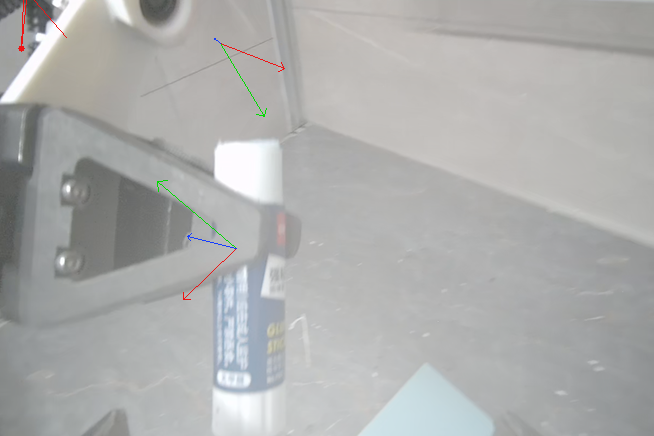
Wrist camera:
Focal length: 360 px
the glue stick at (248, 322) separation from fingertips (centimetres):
3.6
